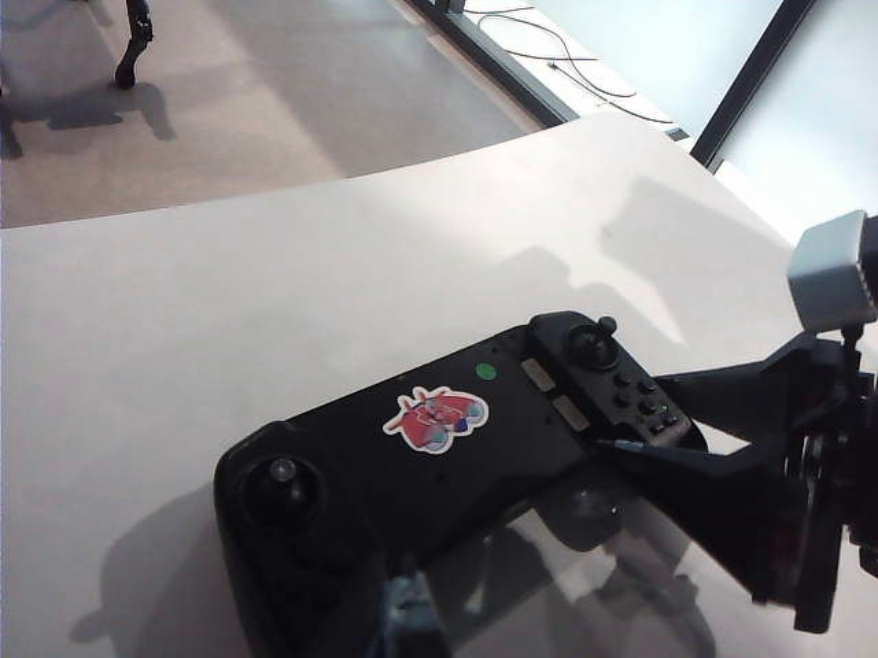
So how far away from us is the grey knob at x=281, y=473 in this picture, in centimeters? Looks like 24.3 centimeters.
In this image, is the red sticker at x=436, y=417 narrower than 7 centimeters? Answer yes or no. Yes
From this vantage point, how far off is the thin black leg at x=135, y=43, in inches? Estimated at 55.4 inches.
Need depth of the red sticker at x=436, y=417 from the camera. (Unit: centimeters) Its depth is about 29.3 centimeters.
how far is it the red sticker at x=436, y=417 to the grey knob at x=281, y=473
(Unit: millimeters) approx 79 millimeters
